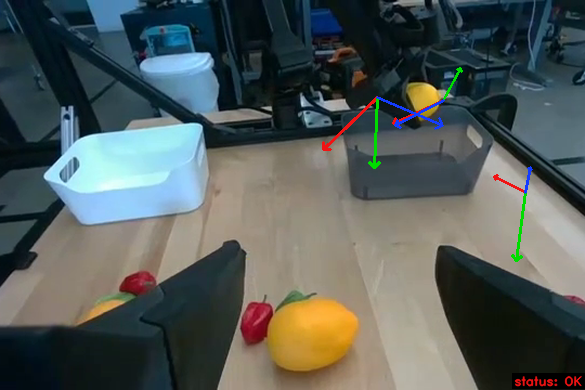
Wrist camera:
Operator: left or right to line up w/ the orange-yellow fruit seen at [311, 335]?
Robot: left
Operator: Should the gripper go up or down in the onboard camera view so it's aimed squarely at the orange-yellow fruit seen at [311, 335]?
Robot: down
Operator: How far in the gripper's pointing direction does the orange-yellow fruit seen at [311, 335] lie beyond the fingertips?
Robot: 0.128m
